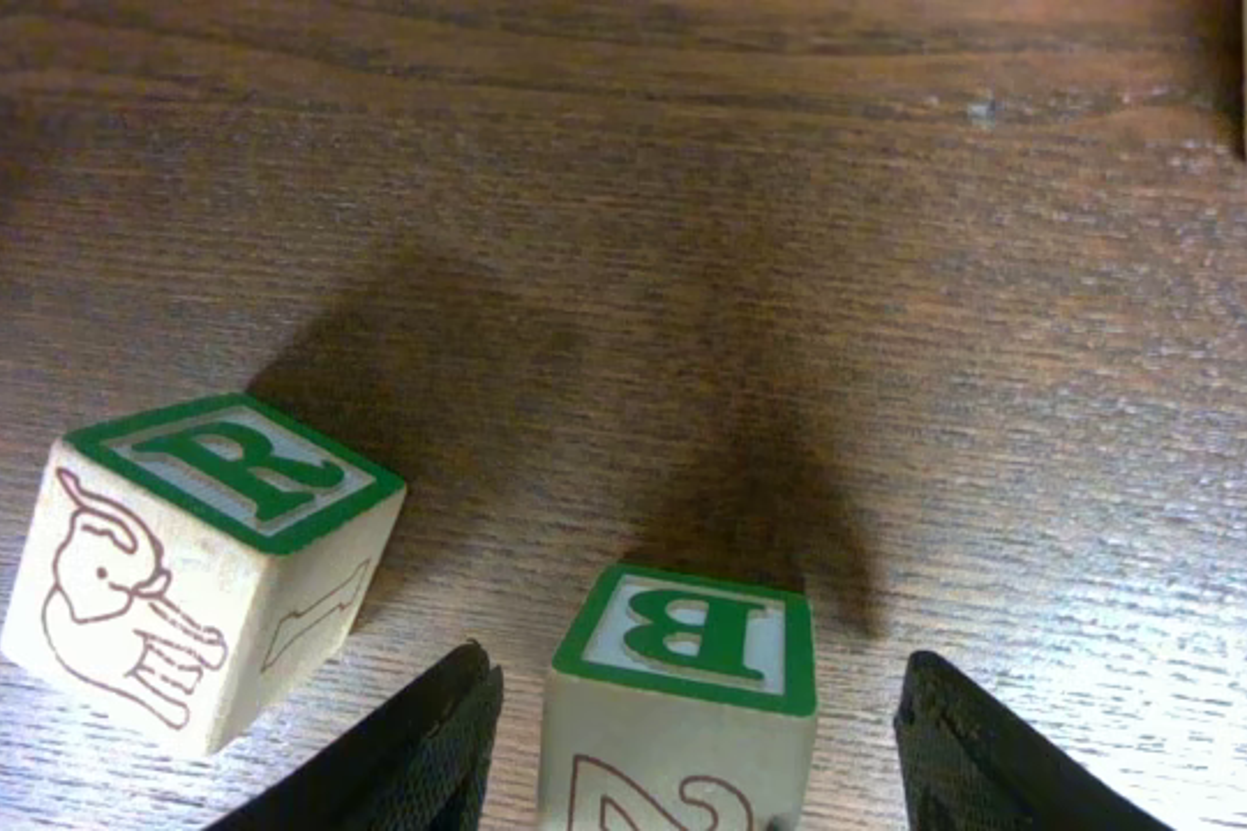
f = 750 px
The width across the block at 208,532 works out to 42 mm.
